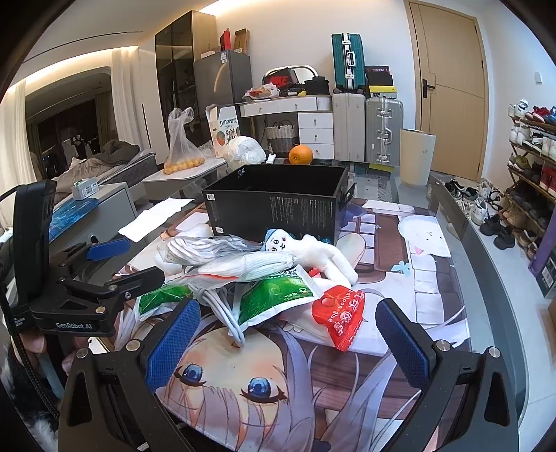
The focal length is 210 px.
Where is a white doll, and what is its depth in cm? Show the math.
Pixel: (311, 253)
Opposite edges: (267, 233), (357, 274)
Apparent size = √((357 - 267)² + (274 - 233)²) = 99 px
Actual size ≈ 10.9 cm
Distance = focal length × actual size / apparent size = 210 × 10.9 / 99 = 23.1 cm
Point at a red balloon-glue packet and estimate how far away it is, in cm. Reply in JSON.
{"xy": [338, 309], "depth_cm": 15.5}
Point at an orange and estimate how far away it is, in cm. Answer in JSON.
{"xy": [300, 154], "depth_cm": 53.5}
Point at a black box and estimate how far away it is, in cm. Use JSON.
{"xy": [300, 200], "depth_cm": 22.6}
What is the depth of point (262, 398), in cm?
12.3
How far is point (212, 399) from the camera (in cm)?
12.0
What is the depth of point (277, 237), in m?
0.238
